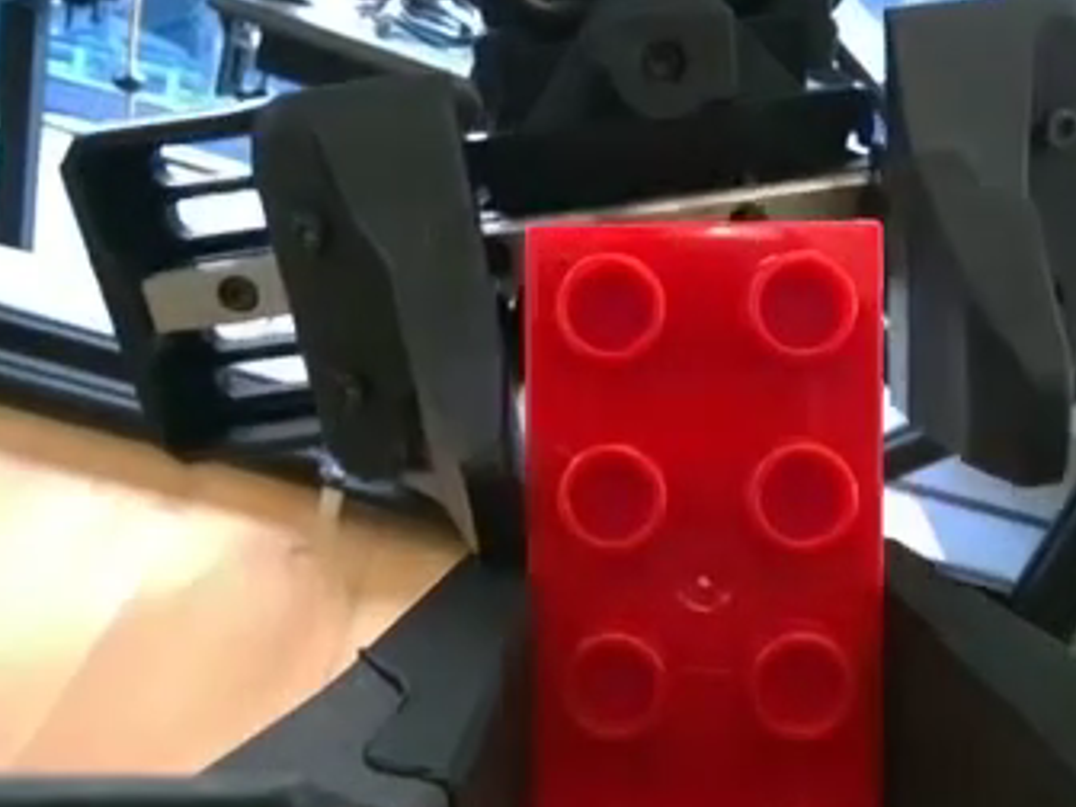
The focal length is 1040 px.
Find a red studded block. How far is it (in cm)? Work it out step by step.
Position in the image: (706, 603)
Edges: (529, 576), (882, 576)
Apparent size = 882 - 529 = 353 px
True size: about 3.1 cm
Distance = focal length * true size / apparent size = 1040 * 3.1 / 353 = 9.1 cm
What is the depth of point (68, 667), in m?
0.417
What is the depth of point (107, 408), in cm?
55.6
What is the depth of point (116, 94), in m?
2.763
